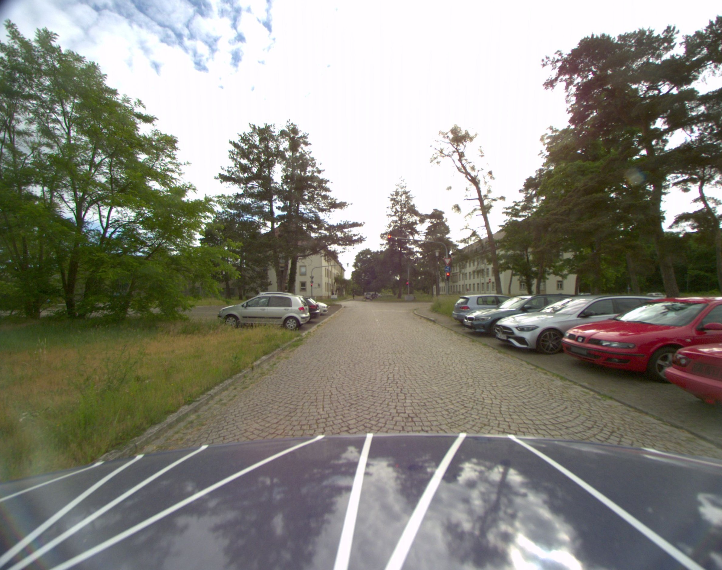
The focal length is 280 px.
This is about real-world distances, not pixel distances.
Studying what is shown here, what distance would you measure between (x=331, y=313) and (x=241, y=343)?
15.1 m

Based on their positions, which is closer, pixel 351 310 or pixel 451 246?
pixel 351 310

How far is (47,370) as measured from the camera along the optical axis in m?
5.84

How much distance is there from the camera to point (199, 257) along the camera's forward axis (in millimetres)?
11007

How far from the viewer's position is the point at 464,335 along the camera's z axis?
1069cm

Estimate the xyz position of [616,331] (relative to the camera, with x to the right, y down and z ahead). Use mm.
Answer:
(5148, 934, 5330)

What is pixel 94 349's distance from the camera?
702 cm

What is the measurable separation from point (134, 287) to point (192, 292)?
1780 millimetres

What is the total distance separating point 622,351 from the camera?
4.58 meters

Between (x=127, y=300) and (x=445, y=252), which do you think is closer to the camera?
(x=127, y=300)

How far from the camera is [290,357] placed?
754 centimetres

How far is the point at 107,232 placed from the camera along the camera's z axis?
36.7 ft

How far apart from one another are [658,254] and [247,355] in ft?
63.2

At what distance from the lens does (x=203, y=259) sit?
37.8 ft

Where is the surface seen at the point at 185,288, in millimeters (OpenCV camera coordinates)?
(-8454, 199, 13581)

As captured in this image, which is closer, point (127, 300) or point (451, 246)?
point (127, 300)

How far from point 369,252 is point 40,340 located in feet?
208

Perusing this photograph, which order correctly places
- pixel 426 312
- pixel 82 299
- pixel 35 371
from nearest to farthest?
pixel 35 371 → pixel 82 299 → pixel 426 312

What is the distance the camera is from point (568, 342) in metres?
5.84

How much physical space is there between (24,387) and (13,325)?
6994 mm

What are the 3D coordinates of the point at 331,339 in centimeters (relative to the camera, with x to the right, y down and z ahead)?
(-106, 200, 1001)

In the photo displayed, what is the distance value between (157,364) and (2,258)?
11.7m

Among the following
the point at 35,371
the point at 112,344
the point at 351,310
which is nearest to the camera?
the point at 35,371
